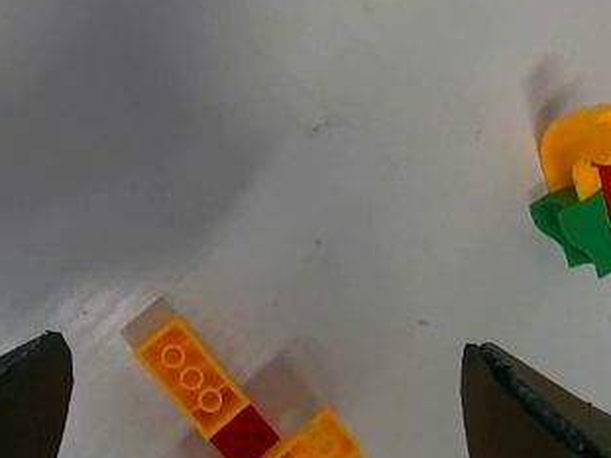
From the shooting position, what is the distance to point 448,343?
26.5 cm

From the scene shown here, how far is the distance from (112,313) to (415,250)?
0.10 metres

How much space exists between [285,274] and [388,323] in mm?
42

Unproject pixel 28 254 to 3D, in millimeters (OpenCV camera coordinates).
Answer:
(-72, 7, 199)

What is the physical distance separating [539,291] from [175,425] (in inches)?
5.43

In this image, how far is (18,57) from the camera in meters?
0.19

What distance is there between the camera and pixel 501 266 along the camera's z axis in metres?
0.27

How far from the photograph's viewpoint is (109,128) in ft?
0.66

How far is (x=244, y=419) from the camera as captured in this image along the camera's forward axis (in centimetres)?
22.4

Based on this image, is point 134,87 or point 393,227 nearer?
point 134,87

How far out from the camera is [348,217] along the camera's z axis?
0.24m

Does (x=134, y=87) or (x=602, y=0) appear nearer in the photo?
(x=134, y=87)

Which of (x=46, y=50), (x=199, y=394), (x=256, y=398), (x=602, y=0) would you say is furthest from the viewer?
(x=602, y=0)

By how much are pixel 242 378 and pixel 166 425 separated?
0.088 ft

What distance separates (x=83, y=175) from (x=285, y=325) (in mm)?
76

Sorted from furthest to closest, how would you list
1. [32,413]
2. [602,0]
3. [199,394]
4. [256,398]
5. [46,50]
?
[602,0] → [256,398] → [199,394] → [46,50] → [32,413]

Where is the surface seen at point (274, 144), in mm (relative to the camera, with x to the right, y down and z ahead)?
(-9, -24, 221)

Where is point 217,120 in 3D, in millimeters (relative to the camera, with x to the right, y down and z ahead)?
(-24, -30, 213)

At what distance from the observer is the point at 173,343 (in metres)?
0.21

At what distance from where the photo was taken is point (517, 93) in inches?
10.01

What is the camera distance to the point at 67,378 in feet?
0.49
